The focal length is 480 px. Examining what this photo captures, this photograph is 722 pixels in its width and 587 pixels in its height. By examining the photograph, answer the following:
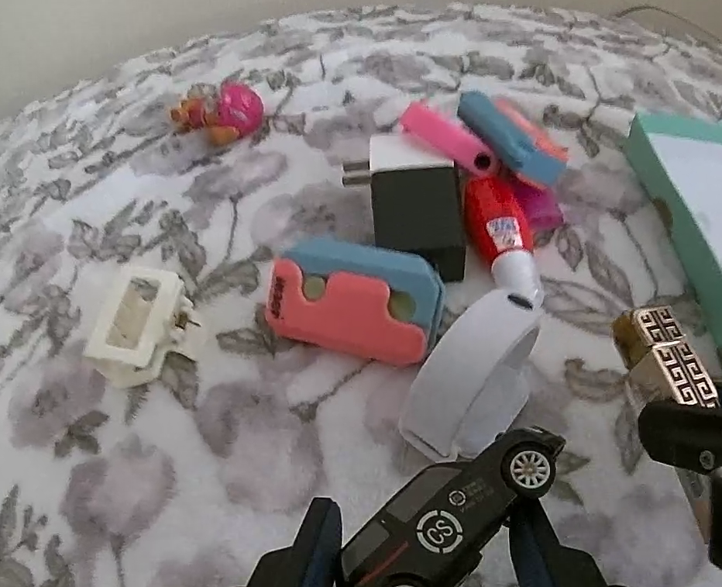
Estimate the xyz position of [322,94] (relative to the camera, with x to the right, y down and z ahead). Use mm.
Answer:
(-31, -149, 333)

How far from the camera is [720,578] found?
0.374ft

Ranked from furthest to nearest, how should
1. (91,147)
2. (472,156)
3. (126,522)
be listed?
(91,147)
(472,156)
(126,522)

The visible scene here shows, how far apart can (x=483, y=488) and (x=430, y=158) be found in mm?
175

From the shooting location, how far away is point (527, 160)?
0.21 m

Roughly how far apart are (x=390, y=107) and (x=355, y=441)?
22.8 centimetres

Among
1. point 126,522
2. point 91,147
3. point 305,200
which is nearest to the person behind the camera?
point 126,522

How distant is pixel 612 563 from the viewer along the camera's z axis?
0.424 feet

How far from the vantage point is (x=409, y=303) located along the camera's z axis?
0.18 m

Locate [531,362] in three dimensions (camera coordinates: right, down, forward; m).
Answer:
(0.070, 0.027, 0.185)

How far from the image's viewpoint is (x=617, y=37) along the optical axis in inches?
15.42

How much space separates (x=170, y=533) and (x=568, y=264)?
0.21m

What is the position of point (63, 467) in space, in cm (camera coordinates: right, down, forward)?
(-14.5, 7.3, 18.5)

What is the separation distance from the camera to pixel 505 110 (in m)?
0.24

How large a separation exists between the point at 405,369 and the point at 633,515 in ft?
0.35

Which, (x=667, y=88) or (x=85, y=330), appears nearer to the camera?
(x=85, y=330)

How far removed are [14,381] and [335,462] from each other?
0.20 meters

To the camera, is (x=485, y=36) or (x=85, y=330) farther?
(x=485, y=36)

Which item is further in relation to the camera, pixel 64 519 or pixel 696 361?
pixel 64 519

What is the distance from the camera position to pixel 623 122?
0.918 feet

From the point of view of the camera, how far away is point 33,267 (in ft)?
0.93

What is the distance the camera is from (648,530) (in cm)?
13.3

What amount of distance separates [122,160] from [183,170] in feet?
0.27
